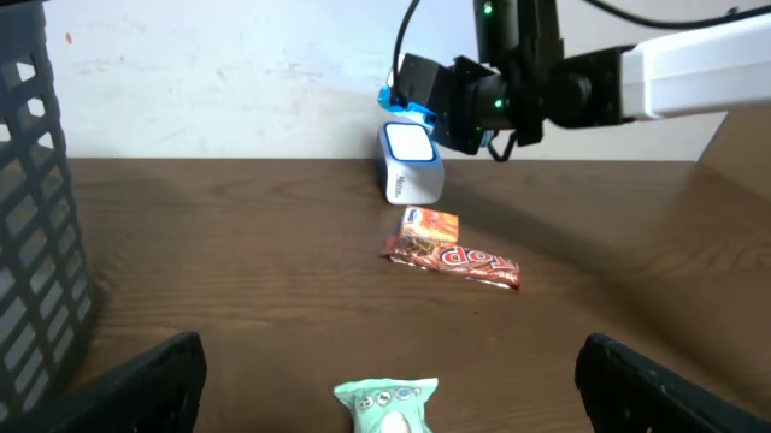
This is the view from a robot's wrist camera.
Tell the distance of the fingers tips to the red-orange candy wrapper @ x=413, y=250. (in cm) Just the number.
38.8
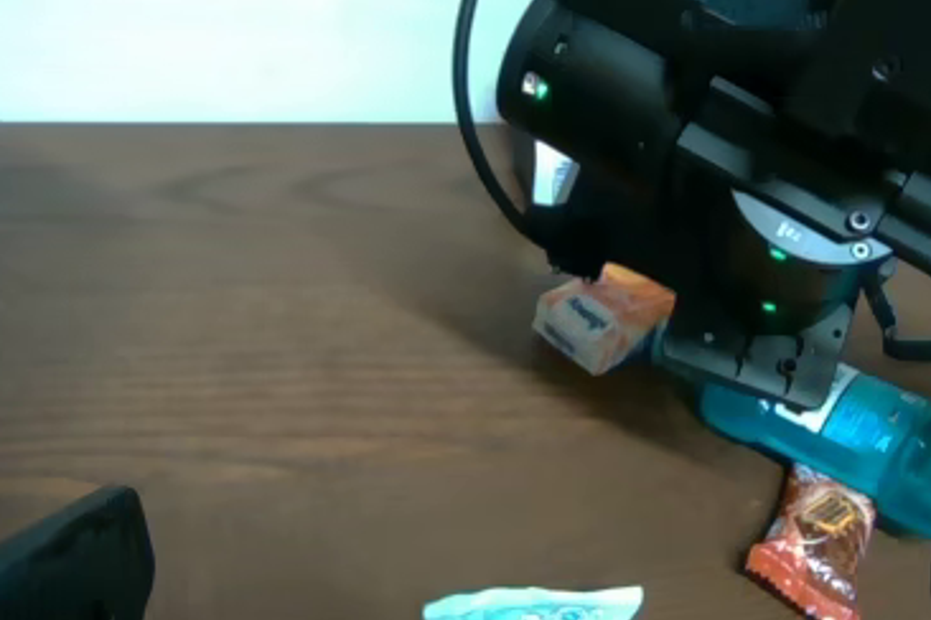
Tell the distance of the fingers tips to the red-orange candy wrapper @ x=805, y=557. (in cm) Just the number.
31.1
